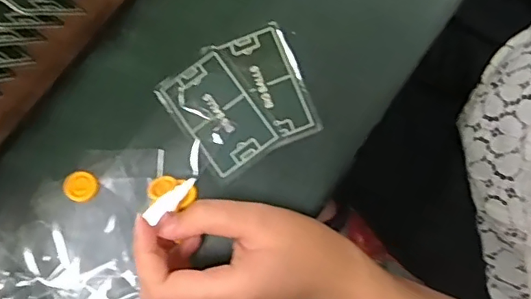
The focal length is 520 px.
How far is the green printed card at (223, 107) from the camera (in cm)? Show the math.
Edge pixels: (184, 70), (250, 160)
True size ≈ 7.9 cm
Size in pixels = √((250 - 184)² + (160 - 70)²) = 112 px
Distance from the camera = focal length × true size / size in pixels = 520 × 7.9 / 112 = 36.7 cm
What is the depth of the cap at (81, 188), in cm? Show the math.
Edge pixels: (62, 186), (99, 186)
True size ≈ 2.6 cm
Size in pixels = 99 - 62 = 37 px
Distance from the camera = focal length × true size / size in pixels = 520 × 2.6 / 37 = 36.5 cm
